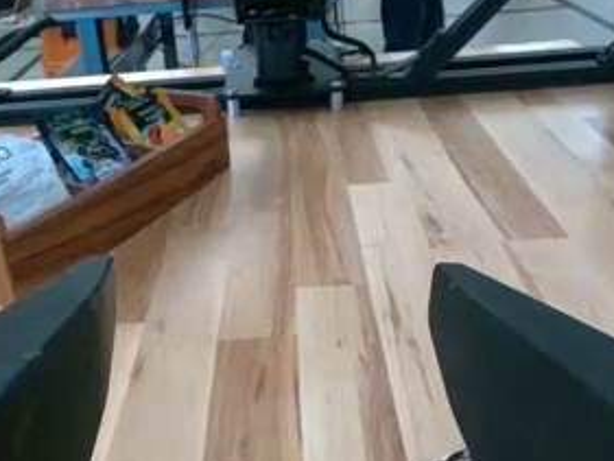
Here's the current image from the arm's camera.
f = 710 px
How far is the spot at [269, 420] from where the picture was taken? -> about 33.4 centimeters
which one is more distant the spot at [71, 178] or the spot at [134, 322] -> the spot at [71, 178]
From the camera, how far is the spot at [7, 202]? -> about 43.2 centimeters
